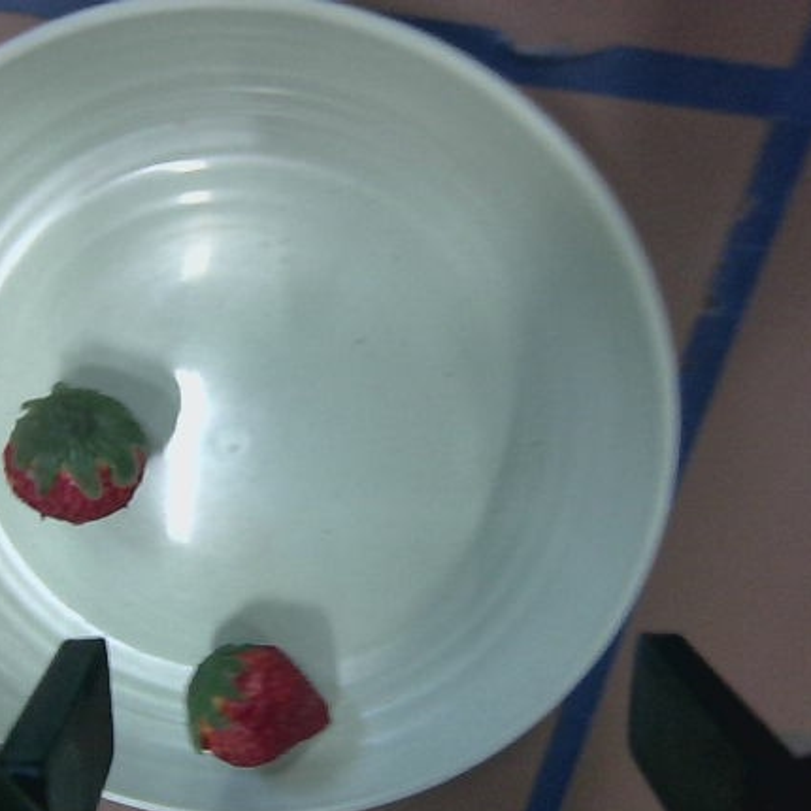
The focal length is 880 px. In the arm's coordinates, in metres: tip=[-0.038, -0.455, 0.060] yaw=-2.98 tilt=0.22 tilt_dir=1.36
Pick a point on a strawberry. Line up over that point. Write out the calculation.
Strawberry: at (255, 706)
Spot straight below the gripper: (378, 505)
Error right in the picture ≈ -0.031 m
Error up in the picture ≈ -0.053 m
Picture right, in the arm's axes = (cos(yaw), sin(yaw)) = (cos(-2.98), sin(-2.98)) = (-0.987, -0.161)
Picture up, in the arm's axes = (-sin(yaw), cos(yaw)) = (0.161, -0.987)
Move = error right * picture right + error up * picture up = -0.031 * (-0.987, -0.161) + (-0.053) * (0.161, -0.987) = (0.022, 0.057) m
Goal = tip + move = (-0.038, -0.455) + (0.022, 0.057) = (-0.016, -0.398) m
Distance to move = sqrt(0.022^2 + 0.057^2) = 0.061 m
Lined up already (within 0.02 m)? 0.061 >= 0.02, so no
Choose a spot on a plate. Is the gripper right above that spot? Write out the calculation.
Plate: at (280, 225)
Spot straight below the gripper: (378, 505)
Error right in the picture ≈ -0.021 m
Error up in the picture ≈ 0.067 m
Picture right, in the arm's axes = (cos(yaw), sin(yaw)) = (cos(-2.98), sin(-2.98)) = (-0.987, -0.161)
Picture up, in the arm's axes = (-sin(yaw), cos(yaw)) = (0.161, -0.987)
Move = error right * picture right + error up * picture up = -0.021 * (-0.987, -0.161) + 0.067 * (0.161, -0.987) = (0.032, -0.063) m
Goal = tip + move = (-0.038, -0.455) + (0.032, -0.063) = (-0.006, -0.518) m
Distance to move = sqrt(0.032^2 + (-0.063)^2) = 0.071 m
Lined up (within 0.02 m)? 0.071 >= 0.02, so no
